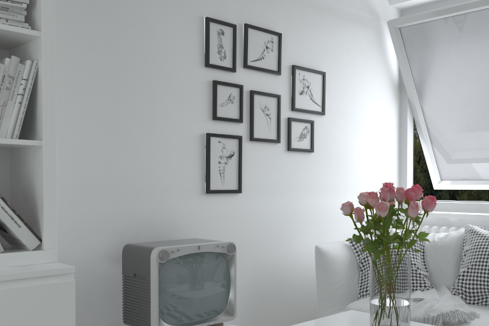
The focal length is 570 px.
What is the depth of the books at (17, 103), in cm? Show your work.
Edges: (29, 60), (9, 138)
Actual size ≈ 28.9 cm
Size in pixels = √((29 - 9)² + (138 - 60)²) = 81 px
Distance = focal length × actual size / size in pixels = 570 × 28.9 / 81 = 203.4 cm
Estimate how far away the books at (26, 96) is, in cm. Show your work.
Edges: (37, 60), (15, 139)
Actual size ≈ 29.2 cm
Size in pixels = √((37 - 15)² + (139 - 60)²) = 82 px
Distance = focal length × actual size / size in pixels = 570 × 29.2 / 82 = 203.0 cm
